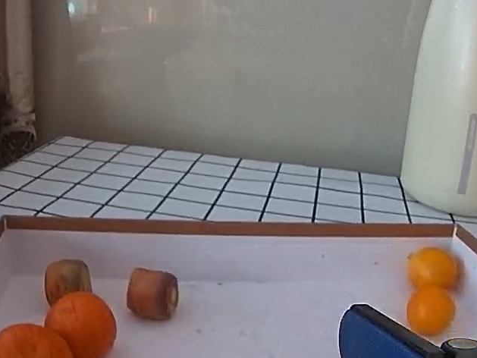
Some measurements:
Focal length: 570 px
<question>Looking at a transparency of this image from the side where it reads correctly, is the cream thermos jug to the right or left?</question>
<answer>right</answer>
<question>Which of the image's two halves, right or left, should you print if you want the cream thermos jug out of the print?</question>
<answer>left</answer>
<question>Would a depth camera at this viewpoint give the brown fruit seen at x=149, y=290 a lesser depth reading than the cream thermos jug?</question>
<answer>yes</answer>
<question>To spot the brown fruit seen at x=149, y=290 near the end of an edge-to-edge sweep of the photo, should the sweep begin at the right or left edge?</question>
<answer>right</answer>
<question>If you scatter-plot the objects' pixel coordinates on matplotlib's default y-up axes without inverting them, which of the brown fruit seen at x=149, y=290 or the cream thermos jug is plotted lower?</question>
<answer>the cream thermos jug</answer>
